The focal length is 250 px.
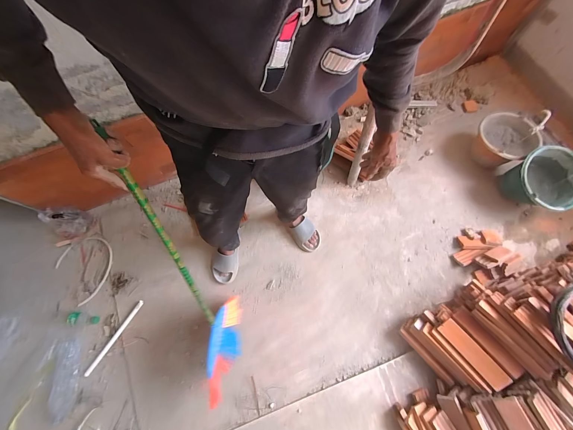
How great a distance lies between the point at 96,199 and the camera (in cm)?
124.0

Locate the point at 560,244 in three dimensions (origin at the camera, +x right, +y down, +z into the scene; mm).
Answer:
(1193, 129, 1074)

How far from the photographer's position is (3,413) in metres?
1.12

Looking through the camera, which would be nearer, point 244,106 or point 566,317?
point 244,106

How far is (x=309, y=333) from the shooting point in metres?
1.04

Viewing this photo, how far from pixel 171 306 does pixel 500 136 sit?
1.73 m

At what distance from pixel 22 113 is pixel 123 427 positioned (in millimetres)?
1201

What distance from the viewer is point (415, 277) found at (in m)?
1.09

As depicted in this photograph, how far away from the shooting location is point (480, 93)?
1.33m

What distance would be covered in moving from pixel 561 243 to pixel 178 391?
1741mm

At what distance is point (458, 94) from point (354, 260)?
1072 mm

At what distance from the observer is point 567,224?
111.5 centimetres

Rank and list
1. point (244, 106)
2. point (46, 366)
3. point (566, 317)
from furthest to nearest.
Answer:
point (46, 366) > point (566, 317) > point (244, 106)

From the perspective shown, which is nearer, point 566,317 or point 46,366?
point 566,317

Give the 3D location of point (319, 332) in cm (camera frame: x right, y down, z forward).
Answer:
(14.1, 49.5, 104.4)

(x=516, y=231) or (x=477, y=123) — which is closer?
(x=516, y=231)

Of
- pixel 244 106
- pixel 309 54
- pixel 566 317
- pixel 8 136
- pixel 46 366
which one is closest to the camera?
pixel 309 54

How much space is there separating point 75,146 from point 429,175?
4.484ft

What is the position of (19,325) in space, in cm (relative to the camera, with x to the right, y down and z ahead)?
(-117.4, 48.7, 108.5)

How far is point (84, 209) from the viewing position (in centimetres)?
123.2

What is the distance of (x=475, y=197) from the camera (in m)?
1.18

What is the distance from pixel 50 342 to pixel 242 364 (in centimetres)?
85.3

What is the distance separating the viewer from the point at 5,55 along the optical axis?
1.017 ft
